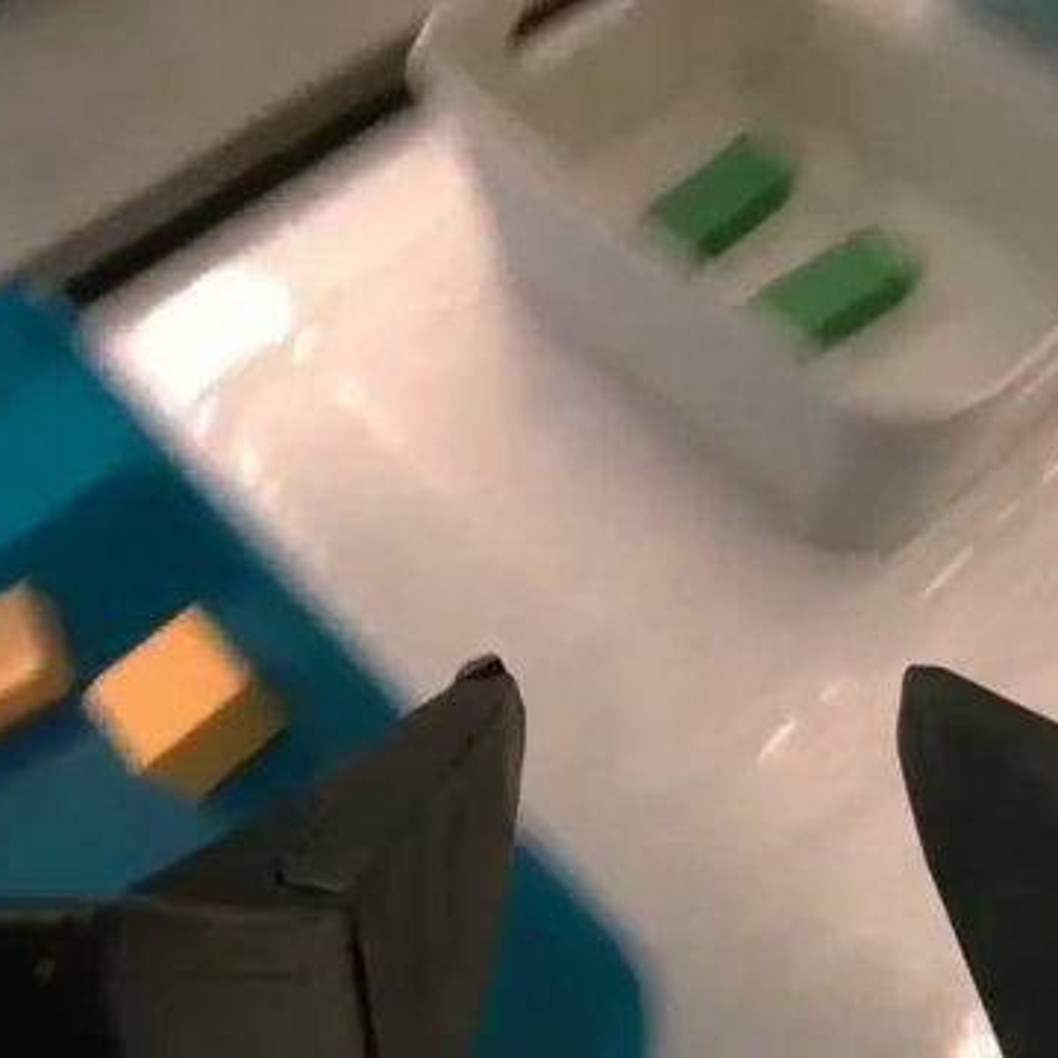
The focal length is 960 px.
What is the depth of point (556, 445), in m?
0.318
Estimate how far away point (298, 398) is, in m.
0.333
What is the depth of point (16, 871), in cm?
26.7
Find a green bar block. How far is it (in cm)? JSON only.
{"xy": [733, 192], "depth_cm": 34.5}
